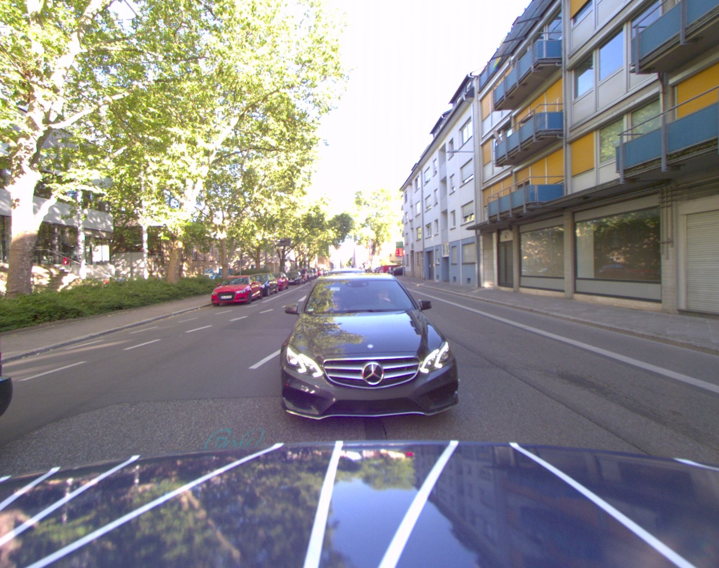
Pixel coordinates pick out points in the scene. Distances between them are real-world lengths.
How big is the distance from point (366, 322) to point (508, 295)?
1453cm

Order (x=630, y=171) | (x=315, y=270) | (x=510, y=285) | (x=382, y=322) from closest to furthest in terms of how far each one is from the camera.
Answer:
(x=382, y=322) < (x=630, y=171) < (x=510, y=285) < (x=315, y=270)

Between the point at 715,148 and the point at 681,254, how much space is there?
324 centimetres

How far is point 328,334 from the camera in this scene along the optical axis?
3907mm

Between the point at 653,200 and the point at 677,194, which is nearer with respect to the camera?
the point at 677,194

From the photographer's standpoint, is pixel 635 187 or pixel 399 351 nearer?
pixel 399 351

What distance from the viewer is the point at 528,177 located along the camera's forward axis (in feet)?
53.1

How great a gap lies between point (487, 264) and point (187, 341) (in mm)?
17944

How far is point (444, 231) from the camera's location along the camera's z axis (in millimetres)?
29721

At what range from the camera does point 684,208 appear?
9.13 metres

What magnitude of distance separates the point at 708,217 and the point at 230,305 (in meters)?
17.3

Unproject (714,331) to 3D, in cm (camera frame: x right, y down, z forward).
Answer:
(770, 102, 795)

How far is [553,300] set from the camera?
47.5 feet

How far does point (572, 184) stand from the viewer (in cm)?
1320

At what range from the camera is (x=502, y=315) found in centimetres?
1199

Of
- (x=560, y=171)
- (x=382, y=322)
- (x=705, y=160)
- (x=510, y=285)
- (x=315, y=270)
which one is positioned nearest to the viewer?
(x=382, y=322)

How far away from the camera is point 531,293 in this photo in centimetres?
1637

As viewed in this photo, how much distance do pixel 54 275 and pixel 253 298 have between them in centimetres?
1218

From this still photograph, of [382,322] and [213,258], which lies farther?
[213,258]

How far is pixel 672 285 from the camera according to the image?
9.47 metres

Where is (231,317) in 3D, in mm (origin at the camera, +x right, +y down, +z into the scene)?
(-4782, 1232, 12303)

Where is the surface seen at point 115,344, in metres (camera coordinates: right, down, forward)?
(-6.26, 1.53, 8.35)

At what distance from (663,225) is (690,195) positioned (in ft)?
2.98
